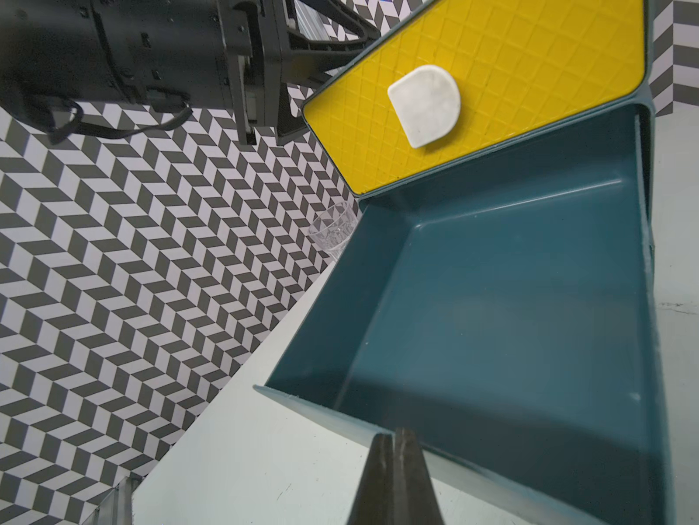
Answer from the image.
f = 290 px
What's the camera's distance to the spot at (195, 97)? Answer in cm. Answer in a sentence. From where the picture was taken, the spot at (195, 97) is about 17.4 centimetres away.
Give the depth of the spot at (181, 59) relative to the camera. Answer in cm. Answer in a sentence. The spot at (181, 59) is at a depth of 15.7 centimetres.
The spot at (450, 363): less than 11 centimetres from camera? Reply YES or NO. NO
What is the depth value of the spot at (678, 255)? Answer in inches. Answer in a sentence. The distance between the lens and the spot at (678, 255) is 8.3 inches.
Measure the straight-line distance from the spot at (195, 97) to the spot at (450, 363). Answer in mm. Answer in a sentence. The spot at (195, 97) and the spot at (450, 363) sit about 207 millimetres from each other.
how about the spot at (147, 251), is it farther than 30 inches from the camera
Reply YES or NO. NO
